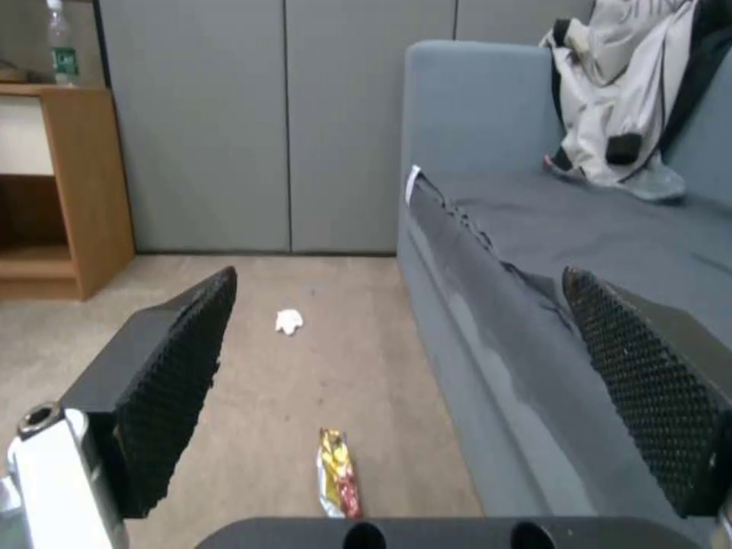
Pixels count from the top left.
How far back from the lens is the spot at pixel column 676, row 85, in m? Somewhere near 0.856 m.
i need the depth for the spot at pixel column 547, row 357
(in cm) It's roughly 40.0 cm from the lens.
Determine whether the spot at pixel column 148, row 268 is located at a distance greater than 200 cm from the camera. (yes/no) no
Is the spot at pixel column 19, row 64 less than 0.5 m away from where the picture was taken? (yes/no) no
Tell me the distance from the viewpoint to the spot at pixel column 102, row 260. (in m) The spot at pixel column 102, row 260 sits about 1.180 m away.
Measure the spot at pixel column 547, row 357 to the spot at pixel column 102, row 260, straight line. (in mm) Roughly 1298 mm in a straight line.
